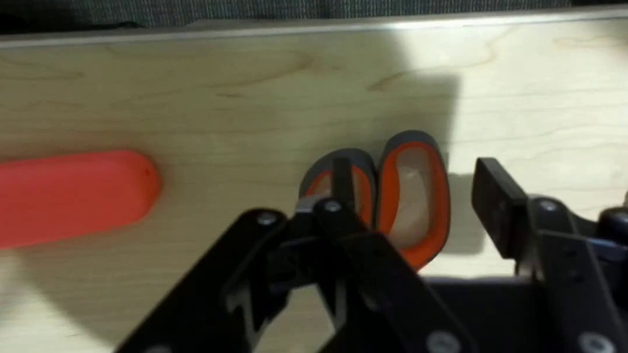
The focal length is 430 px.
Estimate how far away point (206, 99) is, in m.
0.199
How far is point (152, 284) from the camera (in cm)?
23.8
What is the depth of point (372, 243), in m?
0.099
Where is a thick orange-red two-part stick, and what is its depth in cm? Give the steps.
Location: (35, 201)
Edge pixels: (50, 157), (63, 237)
Apparent size = √((63 - 50)² + (237 - 157)²) = 81 px
Real size ≈ 3.9 cm
Depth = focal length · real size / apparent size = 430 · 3.9 / 81 = 20.7 cm
